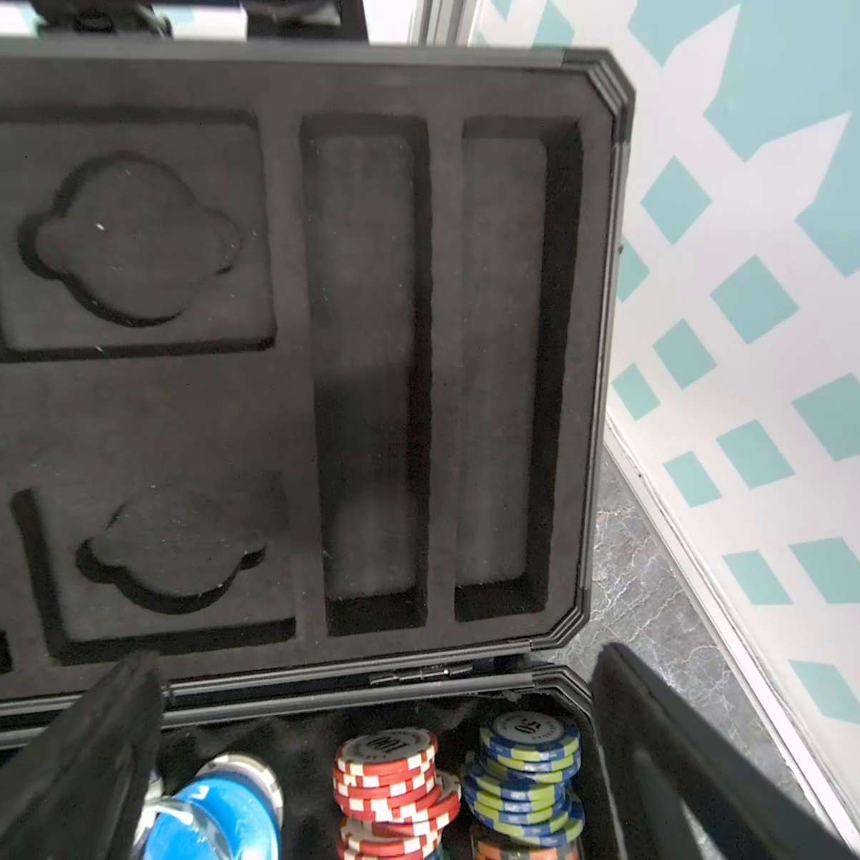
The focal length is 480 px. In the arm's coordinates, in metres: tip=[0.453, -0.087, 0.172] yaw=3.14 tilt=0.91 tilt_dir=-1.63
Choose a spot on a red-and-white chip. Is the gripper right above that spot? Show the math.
Red-and-white chip: at (384, 744)
Where the gripper would land: (356, 677)
Error right in the image ≈ 0.012 m
Error up in the image ≈ -0.023 m
Image right, in the arm's axes = (cos(yaw), sin(yaw)) = (cos(3.14), sin(3.14)) = (-1.000, 0.002)
Image up, in the arm's axes = (-sin(yaw), cos(yaw)) = (-0.002, -1.000)
Move = error right × image right + error up × image up = 0.012 × (-1.000, 0.002) + (-0.023) × (-0.002, -1.000) = (-0.012, 0.023) m
Target = tip + move = (0.453, -0.087) + (-0.012, 0.023) = (0.441, -0.064) m
Length of the move = √((-0.012)² + 0.023²) = 0.026 m
Lined up (within 0.02 m)? 0.026 ≥ 0.02, so no
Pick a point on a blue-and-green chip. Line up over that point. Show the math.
Blue-and-green chip: at (529, 727)
Where the gripper would land: (356, 677)
Error right in the image ≈ 0.075 m
Error up in the image ≈ -0.018 m
Image right, in the arm's axes = (cos(yaw), sin(yaw)) = (cos(3.14), sin(3.14)) = (-1.000, 0.002)
Image up, in the arm's axes = (-sin(yaw), cos(yaw)) = (-0.002, -1.000)
Move = error right × image right + error up × image up = 0.075 × (-1.000, 0.002) + (-0.018) × (-0.002, -1.000) = (-0.075, 0.018) m
Target = tip + move = (0.453, -0.087) + (-0.075, 0.018) = (0.378, -0.069) m
Length of the move = √((-0.075)² + 0.018²) = 0.077 m
Already lined up (within 0.02 m)? 0.077 ≥ 0.02, so no
